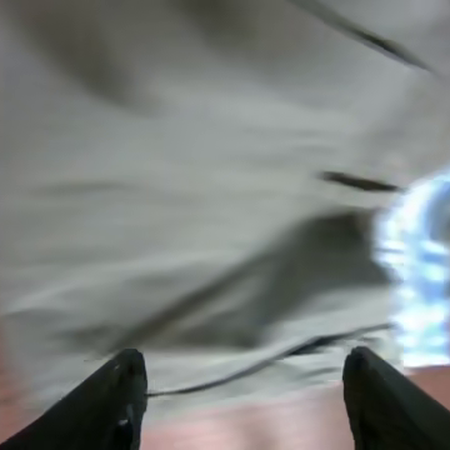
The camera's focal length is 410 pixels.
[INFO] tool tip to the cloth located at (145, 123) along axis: 13.6 centimeters
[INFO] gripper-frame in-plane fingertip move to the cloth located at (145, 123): Left 5.1 centimeters, up 2.8 centimeters
